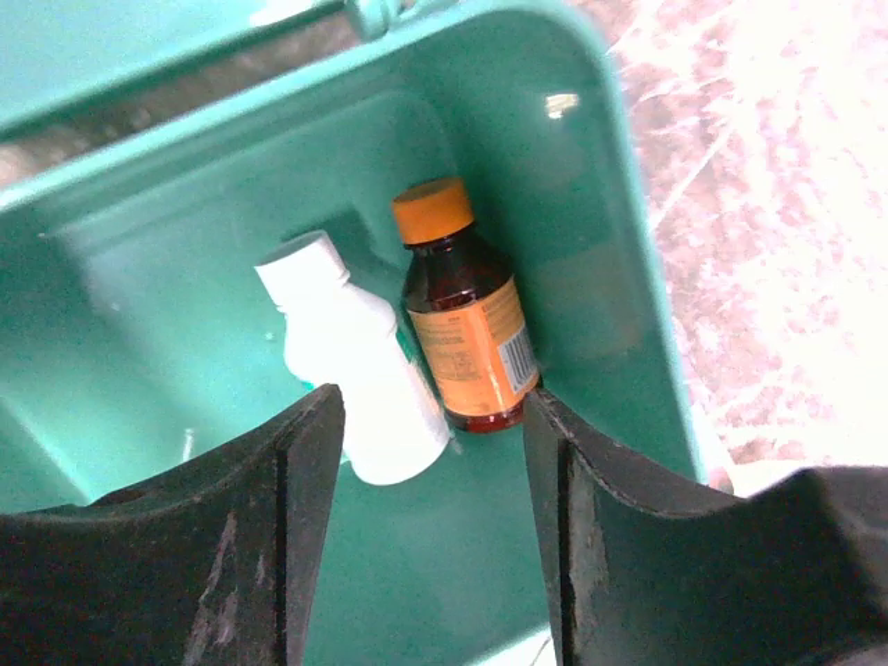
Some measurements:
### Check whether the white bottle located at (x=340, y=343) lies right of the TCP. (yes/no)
No

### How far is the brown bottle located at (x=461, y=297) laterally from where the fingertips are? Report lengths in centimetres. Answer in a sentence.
It comes to 0.5 cm to the right.

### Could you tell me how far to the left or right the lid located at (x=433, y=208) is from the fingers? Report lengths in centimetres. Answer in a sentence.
My estimate is 0.5 cm to the left.

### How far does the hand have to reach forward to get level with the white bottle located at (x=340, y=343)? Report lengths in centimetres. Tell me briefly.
3.8 cm along the approach axis.

